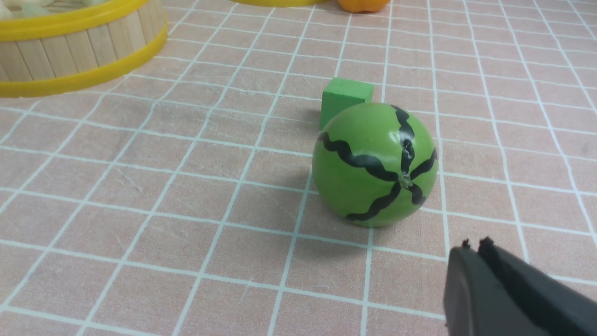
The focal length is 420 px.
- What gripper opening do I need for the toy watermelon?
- 7.3 cm.
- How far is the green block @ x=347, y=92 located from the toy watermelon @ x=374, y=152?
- 11.2 cm.
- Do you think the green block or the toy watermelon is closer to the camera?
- The toy watermelon.
